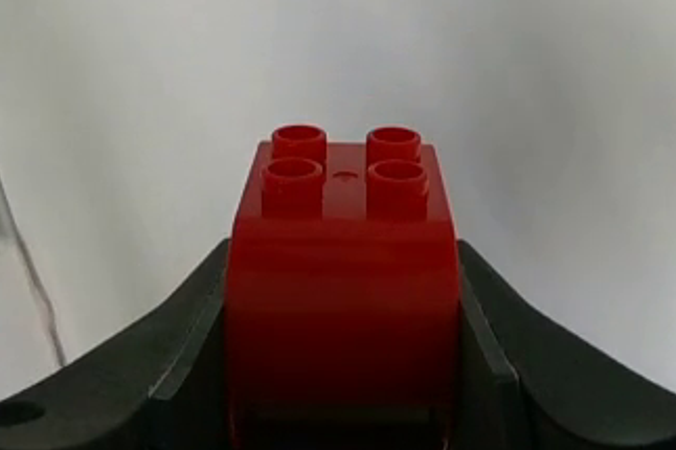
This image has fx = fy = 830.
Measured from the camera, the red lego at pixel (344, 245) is 11.1 centimetres away.
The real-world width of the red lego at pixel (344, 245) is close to 3.1 centimetres.
